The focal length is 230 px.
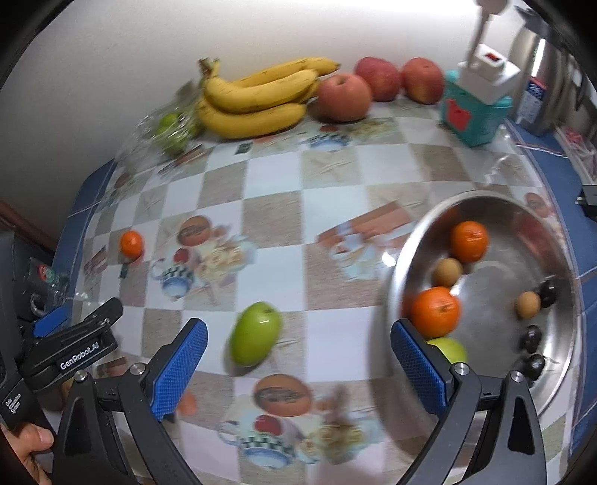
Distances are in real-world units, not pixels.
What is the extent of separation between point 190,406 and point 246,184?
0.252 meters

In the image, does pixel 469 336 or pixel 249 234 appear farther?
pixel 249 234

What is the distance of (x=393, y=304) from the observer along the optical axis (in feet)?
0.487

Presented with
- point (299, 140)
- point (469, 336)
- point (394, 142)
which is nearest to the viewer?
point (469, 336)

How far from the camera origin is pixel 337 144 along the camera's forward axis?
249 millimetres

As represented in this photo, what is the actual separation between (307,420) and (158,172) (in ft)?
1.327

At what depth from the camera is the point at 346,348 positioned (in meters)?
0.174

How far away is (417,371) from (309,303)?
0.123 meters

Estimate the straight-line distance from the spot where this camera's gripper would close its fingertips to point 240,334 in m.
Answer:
0.062

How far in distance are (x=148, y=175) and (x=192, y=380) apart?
340mm

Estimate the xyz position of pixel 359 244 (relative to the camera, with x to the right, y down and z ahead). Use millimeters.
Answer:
(56, -11, 202)

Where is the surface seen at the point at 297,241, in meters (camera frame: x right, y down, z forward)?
(0.000, -0.014, 0.216)

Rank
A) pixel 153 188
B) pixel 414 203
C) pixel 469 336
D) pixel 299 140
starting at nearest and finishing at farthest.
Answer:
pixel 469 336 → pixel 414 203 → pixel 299 140 → pixel 153 188

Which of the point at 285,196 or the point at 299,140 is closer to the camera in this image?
the point at 285,196

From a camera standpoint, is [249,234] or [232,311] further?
[249,234]

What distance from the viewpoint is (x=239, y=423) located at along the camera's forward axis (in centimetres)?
16.4

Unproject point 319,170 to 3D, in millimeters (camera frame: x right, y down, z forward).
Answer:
(25, -94, 239)

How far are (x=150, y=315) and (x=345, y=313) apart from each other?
21.9 cm

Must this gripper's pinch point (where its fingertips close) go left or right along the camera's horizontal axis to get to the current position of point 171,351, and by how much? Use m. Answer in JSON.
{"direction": "left", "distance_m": 0.053}

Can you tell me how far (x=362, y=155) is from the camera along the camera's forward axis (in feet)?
0.775

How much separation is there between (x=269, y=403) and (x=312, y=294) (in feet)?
0.343

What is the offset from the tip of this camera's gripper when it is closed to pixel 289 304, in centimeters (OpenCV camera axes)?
(-0.8, 0.6, 6.9)

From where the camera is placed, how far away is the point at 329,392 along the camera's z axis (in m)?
0.163

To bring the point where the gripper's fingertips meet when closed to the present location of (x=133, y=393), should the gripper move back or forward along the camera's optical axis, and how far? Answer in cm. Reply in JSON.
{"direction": "back", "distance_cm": 7.8}

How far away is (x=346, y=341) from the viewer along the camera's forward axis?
176 mm

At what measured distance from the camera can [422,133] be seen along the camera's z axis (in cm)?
23.4

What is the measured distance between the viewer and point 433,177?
0.684ft
